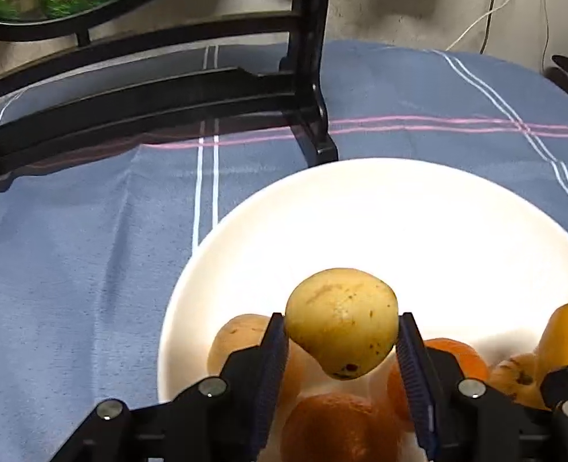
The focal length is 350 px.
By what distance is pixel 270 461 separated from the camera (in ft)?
0.415

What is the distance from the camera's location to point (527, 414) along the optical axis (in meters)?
0.060

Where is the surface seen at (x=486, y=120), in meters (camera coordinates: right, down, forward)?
(0.199, -0.112, 0.297)

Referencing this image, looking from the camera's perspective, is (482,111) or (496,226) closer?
(496,226)

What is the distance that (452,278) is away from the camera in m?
0.193

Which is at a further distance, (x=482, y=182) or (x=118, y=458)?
(x=482, y=182)

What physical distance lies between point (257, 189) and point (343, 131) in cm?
9.4

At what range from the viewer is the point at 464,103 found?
319 millimetres

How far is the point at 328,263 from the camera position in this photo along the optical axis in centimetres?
19.8

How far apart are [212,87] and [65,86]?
26.8 cm

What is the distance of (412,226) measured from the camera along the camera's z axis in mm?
210

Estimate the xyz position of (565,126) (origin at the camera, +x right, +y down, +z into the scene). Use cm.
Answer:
(32.7, -12.7, 30.4)

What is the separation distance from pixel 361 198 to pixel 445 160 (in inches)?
3.96

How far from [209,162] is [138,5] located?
0.137 meters

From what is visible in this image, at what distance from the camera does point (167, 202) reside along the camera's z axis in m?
0.242

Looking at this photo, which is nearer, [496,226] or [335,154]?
[496,226]

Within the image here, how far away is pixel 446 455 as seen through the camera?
0.059 metres

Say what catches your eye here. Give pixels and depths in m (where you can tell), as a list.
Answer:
- black stand (140,97): 0.247 m
- orange mandarin (341,444): 0.101 m
- pale yellow fruit (341,323): 0.102 m
- tan fruit (241,344)
- blue striped tablecloth (83,235): 0.215 m
- white plate (398,223): 0.211 m
